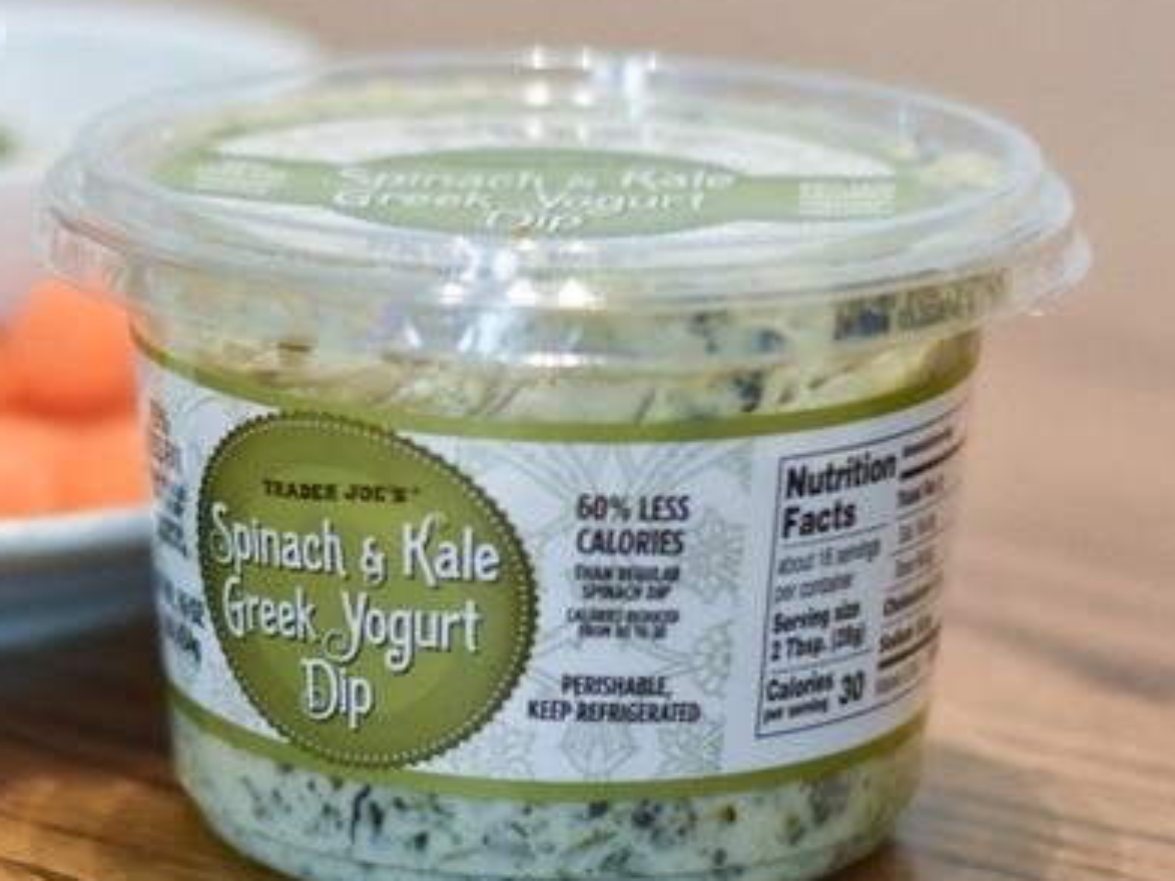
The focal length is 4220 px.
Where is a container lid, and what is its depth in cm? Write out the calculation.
Location: (563, 202)
Edge pixels: (49, 193), (1068, 202)
Span in the image = sqrt((1068 - 49)**2 + (202 - 193)**2) = 1019 px
Actual span ~ 11.5 cm
Depth = focal length * actual span / span in the image = 4220 * 11.5 / 1019 = 47.6 cm
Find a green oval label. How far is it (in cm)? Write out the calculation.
Location: (362, 587)
Edge pixels: (235, 428), (476, 729)
Span in the image = sqrt((476 - 235)**2 + (729 - 428)**2) = 386 px
Actual span ~ 4.2 cm
Depth = focal length * actual span / span in the image = 4220 * 4.2 / 386 = 45.9 cm
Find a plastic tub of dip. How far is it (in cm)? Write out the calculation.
Location: (554, 458)
Edge pixels: (157, 521), (1077, 278)
Span in the image = sqrt((1077 - 157)**2 + (521 - 278)**2) = 952 px
Actual span ~ 10.3 cm
Depth = focal length * actual span / span in the image = 4220 * 10.3 / 952 = 45.7 cm
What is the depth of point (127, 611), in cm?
55.6
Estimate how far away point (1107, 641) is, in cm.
54.3
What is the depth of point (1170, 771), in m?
0.50
